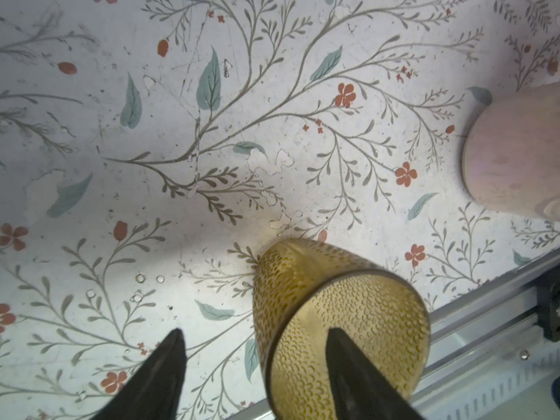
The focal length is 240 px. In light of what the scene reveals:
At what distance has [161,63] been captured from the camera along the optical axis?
125 mm

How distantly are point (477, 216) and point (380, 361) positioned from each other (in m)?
0.165

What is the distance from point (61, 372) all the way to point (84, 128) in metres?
0.142

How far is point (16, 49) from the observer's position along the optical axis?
10.4cm

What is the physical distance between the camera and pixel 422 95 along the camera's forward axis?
0.588 feet

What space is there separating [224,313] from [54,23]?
0.593 feet

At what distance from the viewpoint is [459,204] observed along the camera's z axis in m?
0.208

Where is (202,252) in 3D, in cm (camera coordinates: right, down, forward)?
(-5.2, 2.6, 15.0)

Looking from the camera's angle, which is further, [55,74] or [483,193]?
[483,193]

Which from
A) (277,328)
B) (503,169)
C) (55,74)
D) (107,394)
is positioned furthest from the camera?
(503,169)

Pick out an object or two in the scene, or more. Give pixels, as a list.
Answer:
- amber glass tumbler (324, 312)

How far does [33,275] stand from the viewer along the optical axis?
4.81 inches

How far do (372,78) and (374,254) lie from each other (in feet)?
0.393

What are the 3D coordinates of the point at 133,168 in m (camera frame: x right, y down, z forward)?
(-0.086, -0.023, 0.129)

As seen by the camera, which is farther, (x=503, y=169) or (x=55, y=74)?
(x=503, y=169)

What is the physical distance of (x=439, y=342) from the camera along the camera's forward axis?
0.747 feet

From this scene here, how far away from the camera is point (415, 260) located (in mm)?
204

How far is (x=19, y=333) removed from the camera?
0.125m
